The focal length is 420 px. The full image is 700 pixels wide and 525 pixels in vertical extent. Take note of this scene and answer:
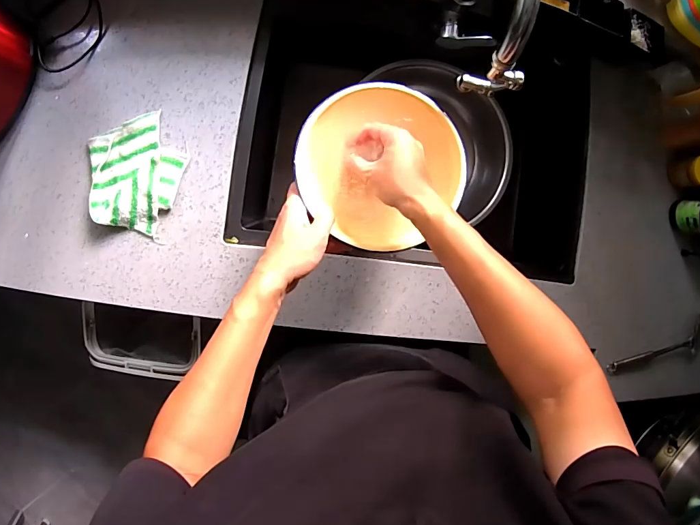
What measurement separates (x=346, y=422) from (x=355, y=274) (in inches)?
12.51

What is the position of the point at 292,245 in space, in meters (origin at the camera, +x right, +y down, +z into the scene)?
(-0.063, -0.019, 0.463)

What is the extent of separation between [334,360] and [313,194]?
225 mm

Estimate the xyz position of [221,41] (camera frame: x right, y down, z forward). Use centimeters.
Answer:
(-21.0, -35.9, 59.3)

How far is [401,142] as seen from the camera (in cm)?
46.2

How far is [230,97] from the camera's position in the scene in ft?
1.977

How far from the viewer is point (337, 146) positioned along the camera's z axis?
0.525 m

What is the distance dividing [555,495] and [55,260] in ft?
2.500

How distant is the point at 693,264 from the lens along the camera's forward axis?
711 millimetres

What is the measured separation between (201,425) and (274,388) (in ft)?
0.440

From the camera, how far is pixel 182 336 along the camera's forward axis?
33.70 inches

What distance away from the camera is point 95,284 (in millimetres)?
616

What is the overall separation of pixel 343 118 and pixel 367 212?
0.130 m

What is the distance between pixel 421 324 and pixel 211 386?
37.0 centimetres

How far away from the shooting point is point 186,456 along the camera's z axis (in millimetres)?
368

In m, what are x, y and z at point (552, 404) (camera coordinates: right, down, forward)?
(0.181, 0.126, 0.330)

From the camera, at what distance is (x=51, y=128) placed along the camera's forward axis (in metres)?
0.574

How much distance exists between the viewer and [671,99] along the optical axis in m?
0.582
